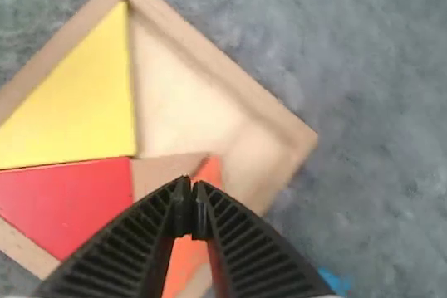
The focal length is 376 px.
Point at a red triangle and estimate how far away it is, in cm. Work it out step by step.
Pixel: (55, 200)
Edges: (42, 166), (51, 255)
Size in pixels = sqrt((51 - 42)^2 + (255 - 166)^2) = 89 px
Actual size ≈ 3.6 cm
Distance from the camera = focal length * actual size / size in pixels = 376 * 3.6 / 89 = 15.2 cm
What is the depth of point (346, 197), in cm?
19.2
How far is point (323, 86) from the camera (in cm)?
19.4
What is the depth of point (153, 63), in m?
0.177
